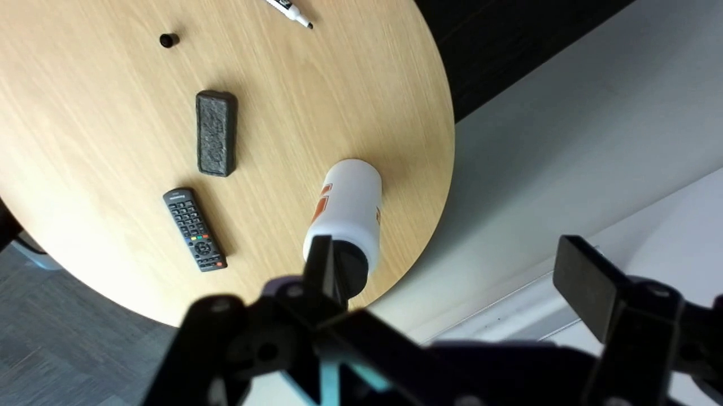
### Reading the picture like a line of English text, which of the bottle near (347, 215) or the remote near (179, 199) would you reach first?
the remote

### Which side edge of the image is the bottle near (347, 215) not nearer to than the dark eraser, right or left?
left

